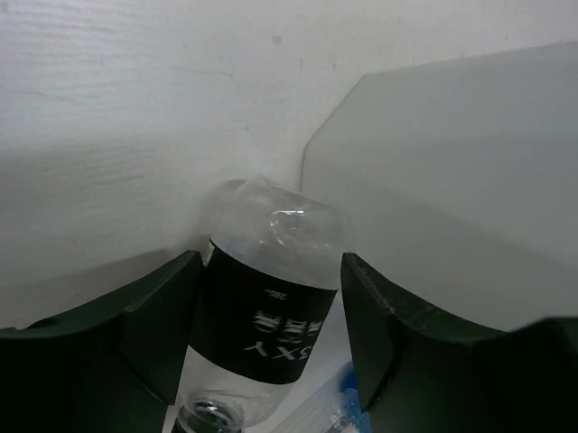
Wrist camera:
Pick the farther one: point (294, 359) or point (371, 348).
Point (294, 359).

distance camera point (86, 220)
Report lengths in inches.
Around 5.3in.

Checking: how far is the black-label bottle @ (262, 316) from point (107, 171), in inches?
Around 3.1in.

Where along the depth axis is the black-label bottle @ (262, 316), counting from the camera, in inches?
Around 5.2in.

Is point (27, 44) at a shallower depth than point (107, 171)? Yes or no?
Yes.

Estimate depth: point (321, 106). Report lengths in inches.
Around 7.5in.

